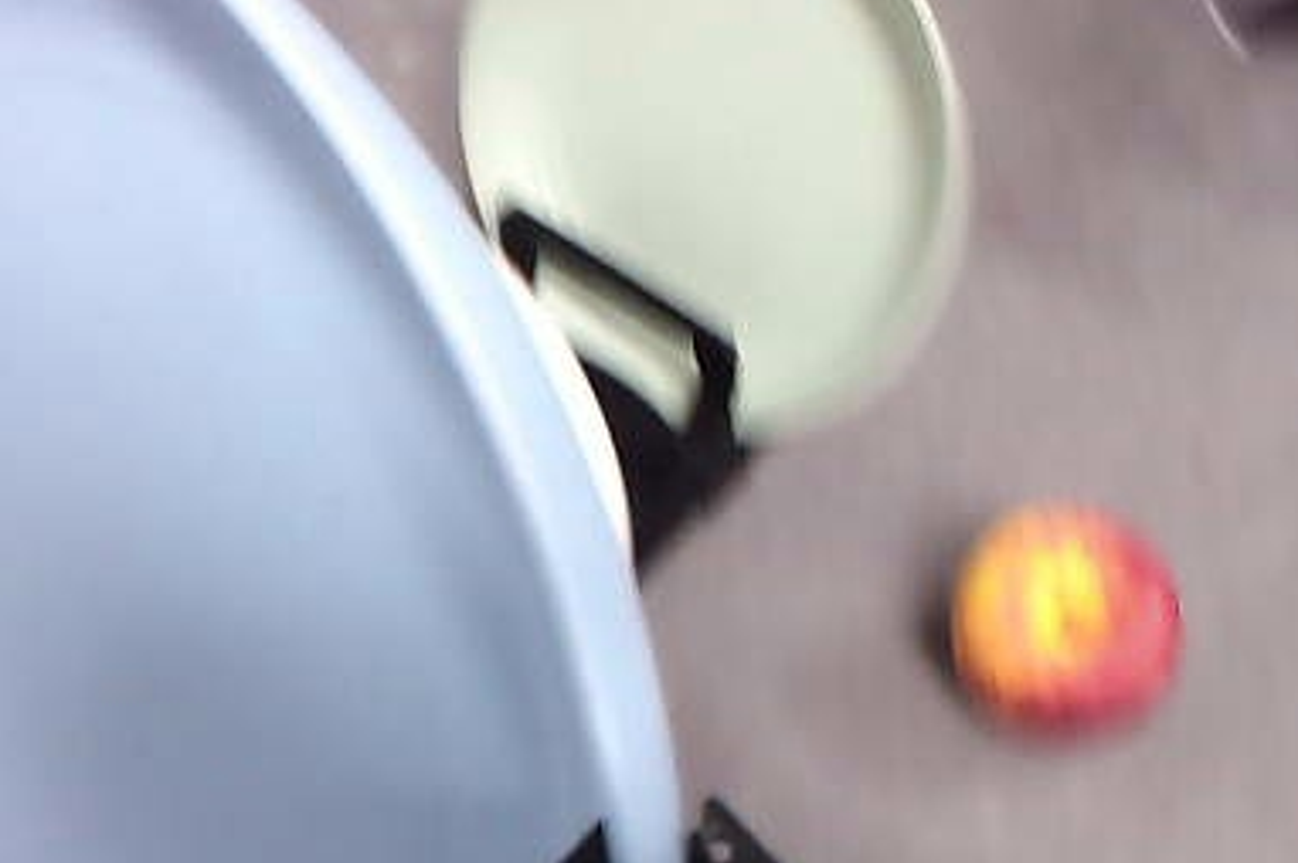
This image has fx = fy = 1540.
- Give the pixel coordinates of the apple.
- (1068, 616)
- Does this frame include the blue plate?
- yep
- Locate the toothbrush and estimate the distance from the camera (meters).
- This image doesn't seem to have a toothbrush in it.
